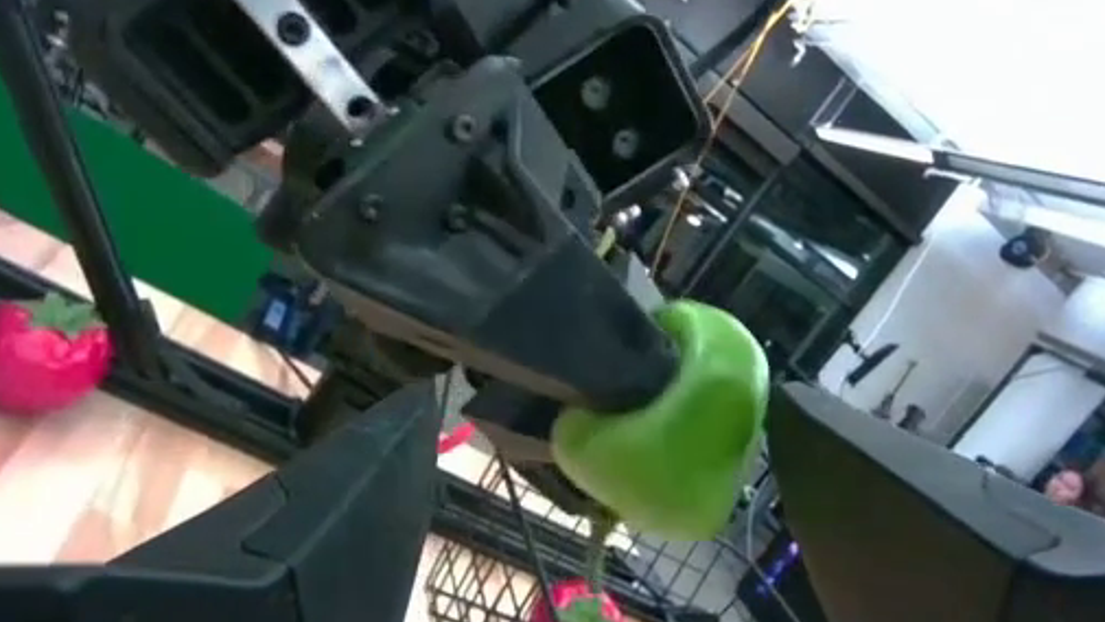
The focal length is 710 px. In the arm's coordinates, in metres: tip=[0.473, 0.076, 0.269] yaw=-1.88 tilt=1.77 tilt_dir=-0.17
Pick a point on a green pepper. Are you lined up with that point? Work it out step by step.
Green pepper: at (701, 425)
Spot straight below the gripper: (624, 423)
Offset right in the image ≈ 0.008 m
Offset up in the image ≈ -0.005 m
Image right, in the arm's axes = (cos(yaw), sin(yaw)) = (cos(-1.88), sin(-1.88)) = (-0.304, -0.953)
Image up, in the arm's axes = (-sin(yaw), cos(yaw)) = (0.953, -0.304)
Move = offset right × image right + offset up × image up = 0.008 × (-0.304, -0.953) + (-0.005) × (0.953, -0.304) = (-0.007, -0.006) m
New position = tip + move = (0.473, 0.076) + (-0.007, -0.006) = (0.466, 0.070) m
Length of the move = √((-0.007)² + (-0.006)²) = 0.009 m
Lined up (within 0.02 m)? 0.009 < 0.02, so yes
